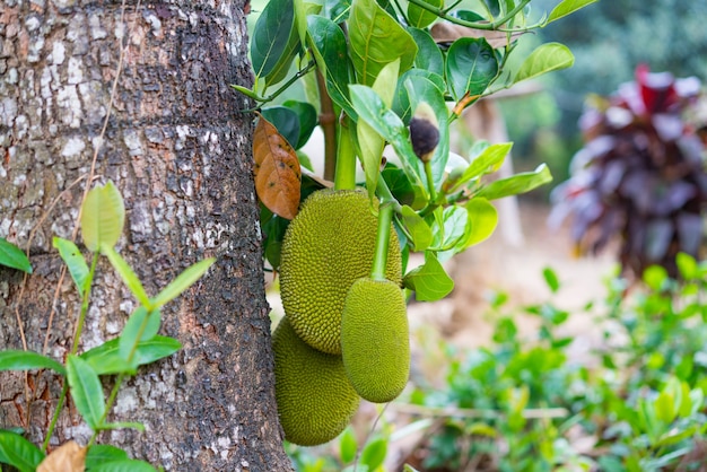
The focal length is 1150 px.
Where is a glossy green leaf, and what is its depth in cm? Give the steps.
Location: (371, 134)
Endpoints: (368, 195), (389, 63)
Size in the image = sqrt((389 - 368)^2 + (195 - 63)^2) = 134 px
True size ≈ 14.5 cm
Depth = focal length * true size / size in the image = 1150 * 14.5 / 134 = 124.4 cm
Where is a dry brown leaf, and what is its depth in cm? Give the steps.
Location: (276, 171)
Endpoints: (261, 116), (287, 218)
Size in the image = sqrt((287 - 261)^2 + (218 - 116)^2) = 105 px
True size ≈ 12.9 cm
Depth = focal length * true size / size in the image = 1150 * 12.9 / 105 = 141.3 cm
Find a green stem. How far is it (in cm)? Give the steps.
Location: (85, 304)
Endpoints: (73, 354), (96, 253)
Size in the image = sqrt((96 - 73)^2 + (354 - 253)^2) = 104 px
True size ≈ 10.8 cm
Depth = focal length * true size / size in the image = 1150 * 10.8 / 104 = 119.4 cm
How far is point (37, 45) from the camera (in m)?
1.273
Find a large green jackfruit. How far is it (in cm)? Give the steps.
Location: (329, 262)
Endpoints: (306, 342), (350, 190)
Size in the image = sqrt((350 - 306)^2 + (342 - 190)^2) = 158 px
True size ≈ 19.2 cm
Depth = focal length * true size / size in the image = 1150 * 19.2 / 158 = 139.7 cm
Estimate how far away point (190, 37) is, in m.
1.314
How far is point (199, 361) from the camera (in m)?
1.310
